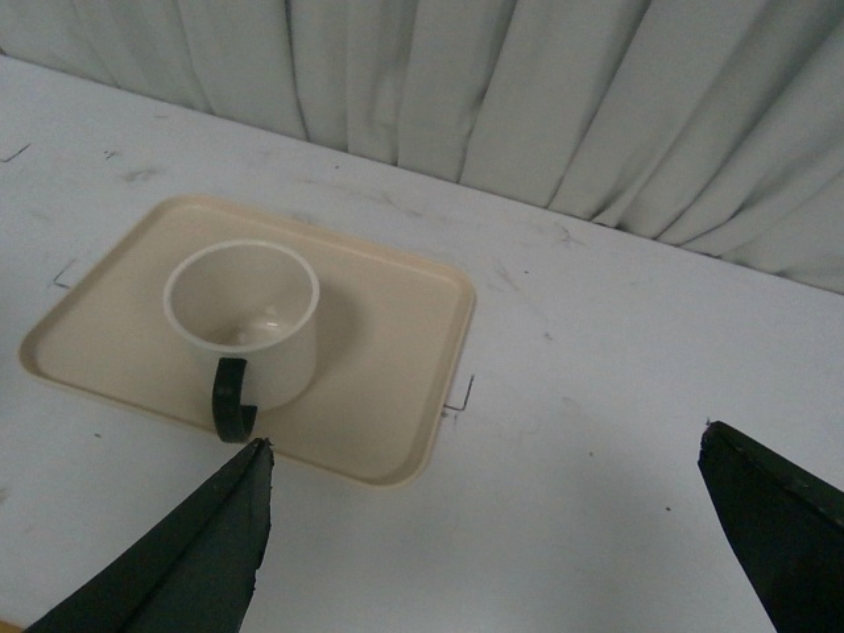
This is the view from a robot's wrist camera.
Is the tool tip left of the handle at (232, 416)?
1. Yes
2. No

2. No

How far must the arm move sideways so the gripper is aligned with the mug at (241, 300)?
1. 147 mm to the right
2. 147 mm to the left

2. 147 mm to the left

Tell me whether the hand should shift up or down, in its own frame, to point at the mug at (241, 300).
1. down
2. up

1. down

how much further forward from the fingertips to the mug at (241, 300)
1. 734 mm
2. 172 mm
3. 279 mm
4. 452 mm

3. 279 mm

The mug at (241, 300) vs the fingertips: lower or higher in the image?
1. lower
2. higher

2. higher

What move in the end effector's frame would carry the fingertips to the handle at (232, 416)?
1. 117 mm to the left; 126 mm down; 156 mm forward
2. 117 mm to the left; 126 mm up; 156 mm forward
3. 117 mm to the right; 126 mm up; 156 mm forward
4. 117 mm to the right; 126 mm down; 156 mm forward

1. 117 mm to the left; 126 mm down; 156 mm forward

